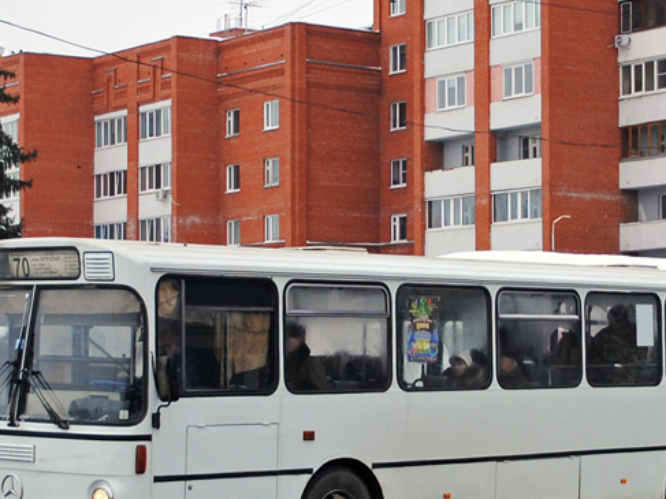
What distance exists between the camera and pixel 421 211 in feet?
235

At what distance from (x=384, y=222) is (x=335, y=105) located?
6.36 m

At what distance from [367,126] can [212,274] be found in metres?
65.1

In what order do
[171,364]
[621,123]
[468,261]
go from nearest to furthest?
1. [171,364]
2. [468,261]
3. [621,123]

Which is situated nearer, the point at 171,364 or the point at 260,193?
the point at 171,364

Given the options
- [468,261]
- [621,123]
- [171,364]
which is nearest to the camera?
[171,364]

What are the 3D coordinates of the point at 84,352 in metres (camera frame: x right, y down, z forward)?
(-1.90, 0.78, 11.69)

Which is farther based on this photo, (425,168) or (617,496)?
(425,168)

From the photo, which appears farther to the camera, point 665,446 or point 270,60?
point 270,60

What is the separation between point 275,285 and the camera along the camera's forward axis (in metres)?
12.4

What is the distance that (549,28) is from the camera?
214 feet

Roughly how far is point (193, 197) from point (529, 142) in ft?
67.8

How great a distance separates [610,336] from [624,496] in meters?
1.61

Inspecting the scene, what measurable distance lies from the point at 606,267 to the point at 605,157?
169 ft

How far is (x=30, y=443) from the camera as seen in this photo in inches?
459

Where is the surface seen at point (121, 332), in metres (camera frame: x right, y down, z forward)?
(-1.60, 0.63, 11.55)

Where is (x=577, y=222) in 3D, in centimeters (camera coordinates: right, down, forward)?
(1062, -119, 6570)

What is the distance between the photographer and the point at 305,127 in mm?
74982

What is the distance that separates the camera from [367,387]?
1294cm

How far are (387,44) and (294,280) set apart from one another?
63668mm

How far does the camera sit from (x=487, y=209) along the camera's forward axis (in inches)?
2676

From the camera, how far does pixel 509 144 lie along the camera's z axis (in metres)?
68.6

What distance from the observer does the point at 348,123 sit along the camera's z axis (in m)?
76.2
